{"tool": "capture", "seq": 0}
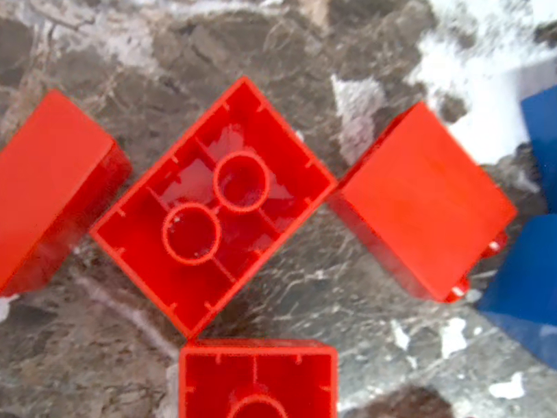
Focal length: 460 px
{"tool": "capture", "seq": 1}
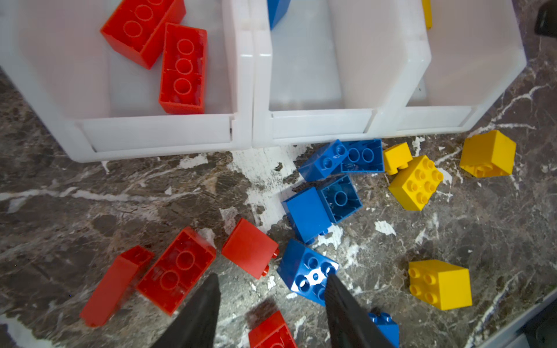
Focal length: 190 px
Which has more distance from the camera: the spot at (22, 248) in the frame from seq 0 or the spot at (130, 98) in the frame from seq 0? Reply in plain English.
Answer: The spot at (130, 98) in the frame from seq 0, by depth.
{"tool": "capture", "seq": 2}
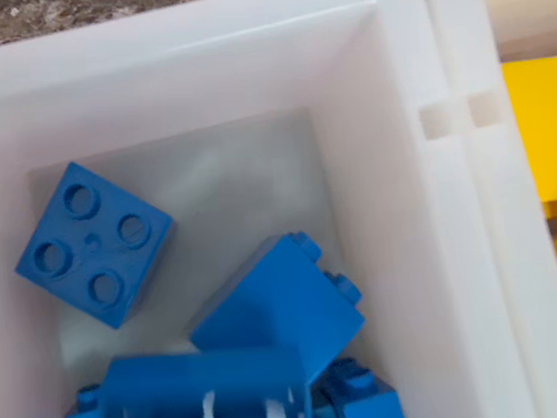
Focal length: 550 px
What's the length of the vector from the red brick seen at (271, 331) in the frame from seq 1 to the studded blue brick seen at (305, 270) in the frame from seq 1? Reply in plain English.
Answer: My estimate is 5 cm.
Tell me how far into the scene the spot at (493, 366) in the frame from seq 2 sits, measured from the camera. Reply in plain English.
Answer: The camera is 12 cm from the spot at (493, 366) in the frame from seq 2.
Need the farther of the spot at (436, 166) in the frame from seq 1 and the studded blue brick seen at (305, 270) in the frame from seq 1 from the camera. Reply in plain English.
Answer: Probably the spot at (436, 166) in the frame from seq 1.
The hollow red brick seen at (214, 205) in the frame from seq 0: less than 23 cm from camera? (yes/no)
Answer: Yes
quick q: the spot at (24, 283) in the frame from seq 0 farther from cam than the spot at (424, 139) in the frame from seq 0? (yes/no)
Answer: No
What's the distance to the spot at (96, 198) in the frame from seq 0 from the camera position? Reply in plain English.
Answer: Depth: 10 cm.
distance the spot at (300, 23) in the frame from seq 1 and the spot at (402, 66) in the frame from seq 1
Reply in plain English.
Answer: About 12 cm, straight-line.
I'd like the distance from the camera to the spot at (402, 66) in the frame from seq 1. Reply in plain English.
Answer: The spot at (402, 66) in the frame from seq 1 sits about 14 cm away.
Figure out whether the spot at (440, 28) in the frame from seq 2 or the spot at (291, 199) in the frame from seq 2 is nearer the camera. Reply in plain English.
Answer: The spot at (440, 28) in the frame from seq 2 is closest.
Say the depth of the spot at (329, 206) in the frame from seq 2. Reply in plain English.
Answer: 19 cm, roughly.
